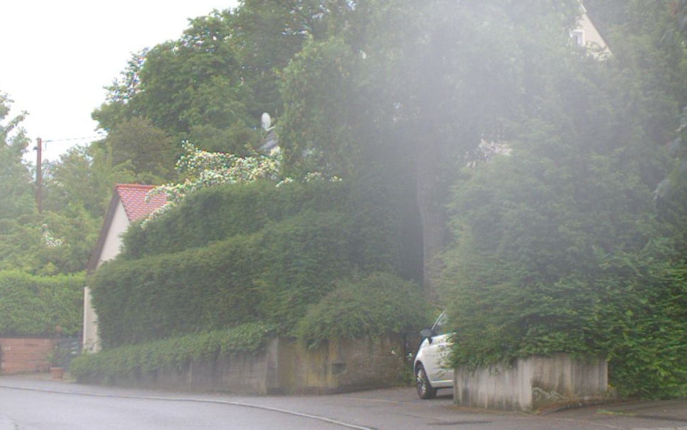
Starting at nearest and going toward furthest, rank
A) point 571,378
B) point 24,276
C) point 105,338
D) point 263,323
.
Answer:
point 571,378 → point 263,323 → point 105,338 → point 24,276

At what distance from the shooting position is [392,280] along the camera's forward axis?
153ft

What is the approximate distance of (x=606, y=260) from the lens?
1181 inches

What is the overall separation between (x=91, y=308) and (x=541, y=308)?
166 feet

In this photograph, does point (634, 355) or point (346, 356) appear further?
point (346, 356)

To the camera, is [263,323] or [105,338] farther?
[105,338]

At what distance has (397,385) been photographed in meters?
45.3

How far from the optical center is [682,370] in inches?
1193

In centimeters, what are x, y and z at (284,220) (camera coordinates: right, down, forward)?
(-134, 12, 5425)

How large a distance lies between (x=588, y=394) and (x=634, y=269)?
1683 mm

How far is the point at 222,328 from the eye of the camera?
54.8 m

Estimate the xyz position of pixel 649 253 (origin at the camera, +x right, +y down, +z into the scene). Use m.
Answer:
(3.85, 0.48, 30.19)

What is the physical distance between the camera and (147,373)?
60.7m

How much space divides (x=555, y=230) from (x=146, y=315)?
33106 mm

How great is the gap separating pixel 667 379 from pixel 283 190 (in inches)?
959

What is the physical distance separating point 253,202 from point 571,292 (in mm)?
27143

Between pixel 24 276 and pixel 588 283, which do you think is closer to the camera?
pixel 588 283

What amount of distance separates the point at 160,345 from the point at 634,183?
29782 millimetres

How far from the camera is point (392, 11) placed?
4626 centimetres

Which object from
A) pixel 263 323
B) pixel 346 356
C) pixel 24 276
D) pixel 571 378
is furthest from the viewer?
pixel 24 276

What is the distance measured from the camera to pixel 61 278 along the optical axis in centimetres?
7956

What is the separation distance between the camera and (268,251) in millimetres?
51195

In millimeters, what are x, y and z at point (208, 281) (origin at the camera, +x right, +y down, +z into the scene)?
(-3145, 1535, 55656)
